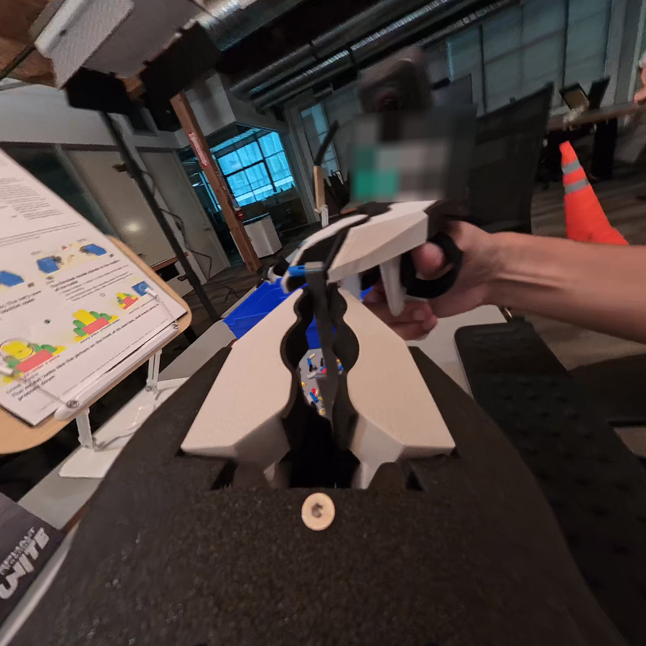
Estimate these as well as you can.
[request] For point x=374, y=92 and point x=487, y=617, which is farther from the camera?
[reply] Point x=374, y=92.
[request] what is distance of point x=621, y=268 to the camera
Use m.
[reply] 0.21 m.
[request] Pick the farther one: point x=359, y=48 or point x=40, y=195.
[reply] Point x=359, y=48.
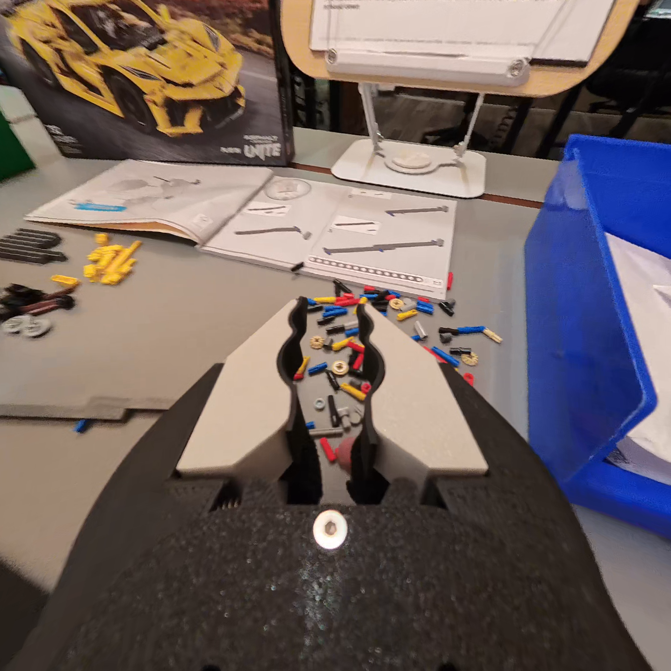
[request] For point x=88, y=161 and point x=30, y=258, which is farther from the camera?
[reply] Point x=88, y=161.
[request] what is distance of point x=612, y=305 to the camera
Use m.
[reply] 0.13 m.
[request] Pick the farther one: point x=637, y=450 or point x=69, y=429.
[reply] Point x=69, y=429.
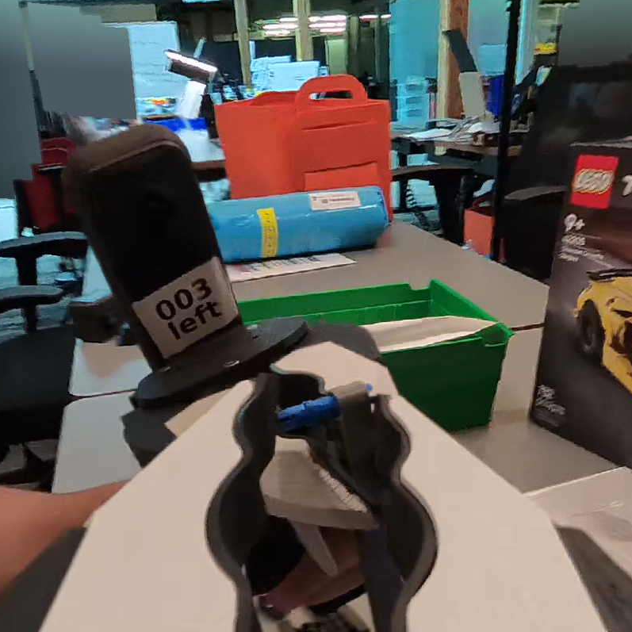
[request] For point x=419, y=209 and point x=259, y=407, which is farther from the camera?
[reply] Point x=419, y=209.
[request] what is distance of point x=19, y=597 to the camera
Use m.
[reply] 0.08 m.
